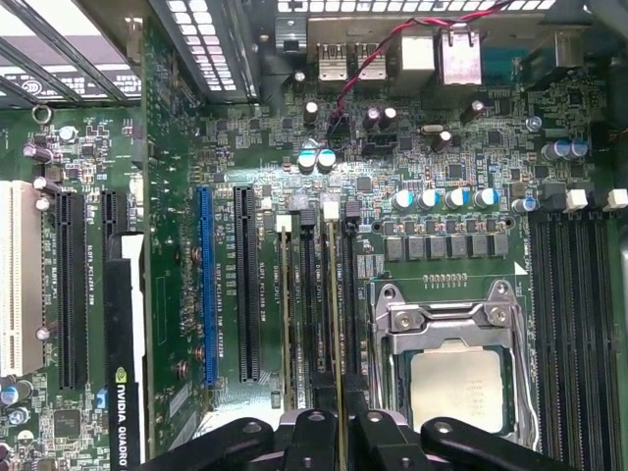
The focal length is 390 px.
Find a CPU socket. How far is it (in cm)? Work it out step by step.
Position in the image: (456, 372)
Opposite edges: (370, 368), (527, 363)
Apparent span = sqrt((527 - 370)^2 + (368 - 363)^2) = 157 px
Actual span: about 7.6 cm
Distance = focal length * actual span / apparent span = 390 * 7.6 / 157 = 18.9 cm
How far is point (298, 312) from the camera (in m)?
0.185
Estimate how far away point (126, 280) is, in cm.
11.7
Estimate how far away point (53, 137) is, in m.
0.186
